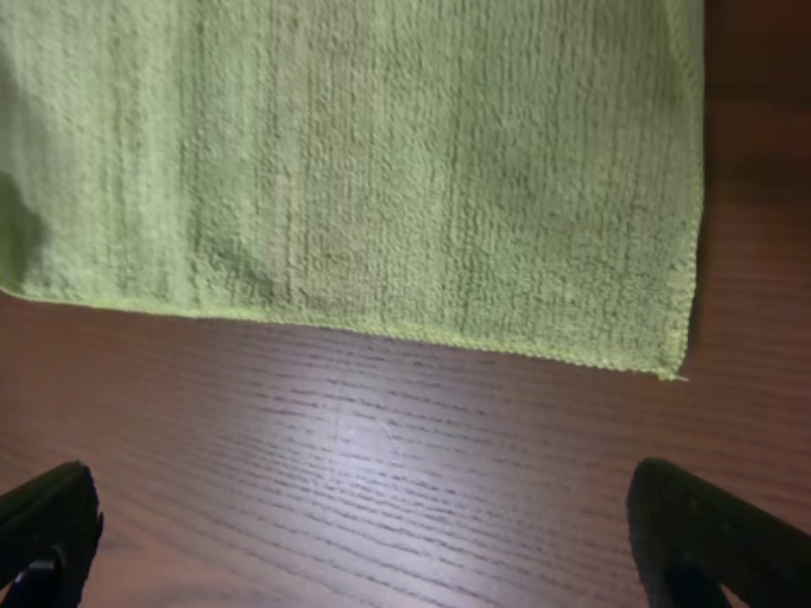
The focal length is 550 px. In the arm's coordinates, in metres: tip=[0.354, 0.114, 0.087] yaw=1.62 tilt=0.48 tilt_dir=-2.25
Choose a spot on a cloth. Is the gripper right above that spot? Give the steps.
Cloth: at (387, 168)
Spot straight below the gripper: (462, 373)
Offset right in the image ≈ -0.027 m
Offset up in the image ≈ 0.069 m
Image right, in the arm's axes = (cos(yaw), sin(yaw)) = (cos(1.62), sin(1.62)) = (-0.049, 0.999)
Image up, in the arm's axes = (-sin(yaw), cos(yaw)) = (-0.999, -0.049)
Move = offset right × image right + offset up × image up = -0.027 × (-0.049, 0.999) + 0.069 × (-0.999, -0.049) = (-0.068, -0.030) m
New position = tip + move = (0.354, 0.114) + (-0.068, -0.030) = (0.286, 0.084) m
Distance to move = √((-0.068)² + (-0.030)²) = 0.074 m
Lined up (within 0.02 m)? 0.074 ≥ 0.02, so no
